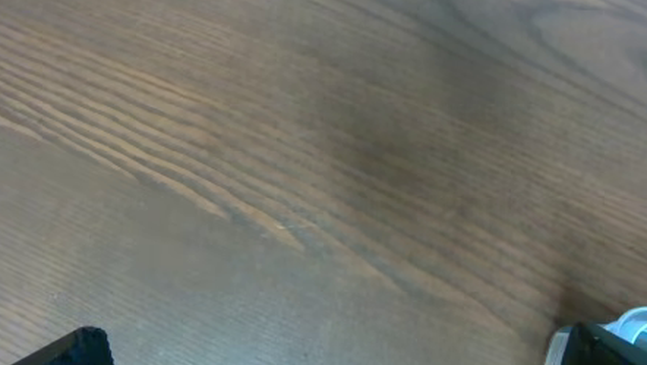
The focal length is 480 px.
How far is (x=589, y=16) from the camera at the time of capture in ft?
1.274

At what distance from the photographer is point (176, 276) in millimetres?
335

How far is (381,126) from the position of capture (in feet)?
1.192

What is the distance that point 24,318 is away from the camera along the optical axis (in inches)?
12.87

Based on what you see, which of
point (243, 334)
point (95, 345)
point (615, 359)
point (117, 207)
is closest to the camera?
point (615, 359)

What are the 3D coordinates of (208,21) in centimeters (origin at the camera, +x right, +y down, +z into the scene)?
(-9.4, -13.1, 38.6)

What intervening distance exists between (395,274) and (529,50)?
8.31 inches

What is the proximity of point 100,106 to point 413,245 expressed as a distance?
260 mm

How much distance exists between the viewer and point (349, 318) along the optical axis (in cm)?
32.8

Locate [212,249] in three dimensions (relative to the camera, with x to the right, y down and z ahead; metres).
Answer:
(-0.079, 0.048, 0.340)

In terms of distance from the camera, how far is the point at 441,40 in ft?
1.254

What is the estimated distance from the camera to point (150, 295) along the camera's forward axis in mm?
331

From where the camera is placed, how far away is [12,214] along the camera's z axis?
345mm

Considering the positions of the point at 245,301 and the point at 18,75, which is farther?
the point at 18,75

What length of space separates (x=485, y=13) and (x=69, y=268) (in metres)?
0.375

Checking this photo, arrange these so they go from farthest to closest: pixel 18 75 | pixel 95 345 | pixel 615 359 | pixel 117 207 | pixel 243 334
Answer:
pixel 18 75 → pixel 117 207 → pixel 243 334 → pixel 95 345 → pixel 615 359

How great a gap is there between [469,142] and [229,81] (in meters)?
0.191

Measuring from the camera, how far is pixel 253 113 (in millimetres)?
366

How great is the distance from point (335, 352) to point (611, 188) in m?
0.237

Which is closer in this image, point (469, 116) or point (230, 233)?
point (230, 233)

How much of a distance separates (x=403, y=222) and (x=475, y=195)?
58 mm

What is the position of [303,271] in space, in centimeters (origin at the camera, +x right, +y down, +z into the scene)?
(-1.4, 6.3, 33.6)
